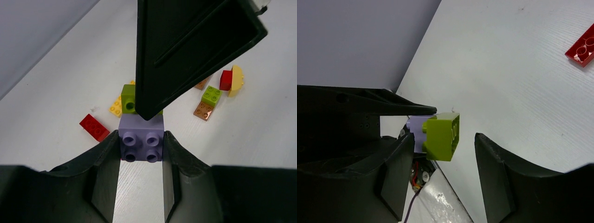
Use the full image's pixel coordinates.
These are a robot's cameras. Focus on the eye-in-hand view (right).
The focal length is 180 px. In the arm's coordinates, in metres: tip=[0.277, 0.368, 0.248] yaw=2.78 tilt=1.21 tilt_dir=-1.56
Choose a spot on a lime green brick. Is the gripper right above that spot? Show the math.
Lime green brick: pixel (442, 135)
Where the gripper would land: (443, 136)
Error right in the picture ≈ 0.007 m
Error up in the picture ≈ -0.001 m
Picture right, in the arm's axes = (cos(yaw), sin(yaw)) = (cos(2.78), sin(2.78)) = (-0.935, 0.354)
Picture up, in the arm's axes = (-sin(yaw), cos(yaw)) = (-0.354, -0.935)
Move = error right × picture right + error up × picture up = 0.007 × (-0.935, 0.354) + (-0.001) × (-0.354, -0.935) = (-0.006, 0.003) m
New position = tip + move = (0.277, 0.368) + (-0.006, 0.003) = (0.271, 0.371) m
Distance to move = √((-0.006)² + 0.003²) = 0.007 m
Lined up (within 0.02 m)? 0.007 < 0.02, so yes
